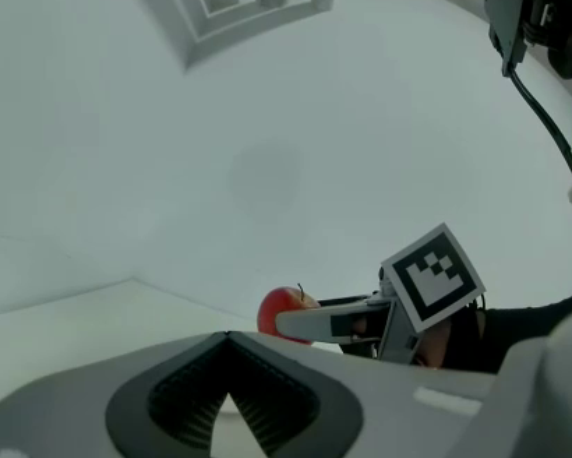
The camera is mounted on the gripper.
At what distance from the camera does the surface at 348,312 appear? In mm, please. Maybe 197 millimetres.
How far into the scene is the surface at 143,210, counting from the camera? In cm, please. The camera is 59.0 centimetres from the surface at 143,210.
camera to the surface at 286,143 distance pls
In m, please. Somewhere near 0.647 metres.
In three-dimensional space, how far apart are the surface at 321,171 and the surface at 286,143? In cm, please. Approximately 13.9 centimetres.
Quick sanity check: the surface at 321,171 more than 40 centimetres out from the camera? Yep
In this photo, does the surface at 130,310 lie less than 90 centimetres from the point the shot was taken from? Yep
